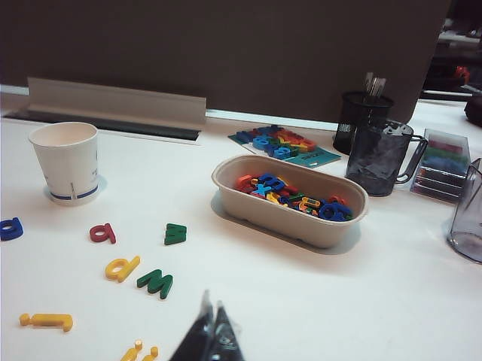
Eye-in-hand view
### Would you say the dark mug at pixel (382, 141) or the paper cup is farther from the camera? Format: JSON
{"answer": "dark mug"}

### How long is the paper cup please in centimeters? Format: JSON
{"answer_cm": 10.2}

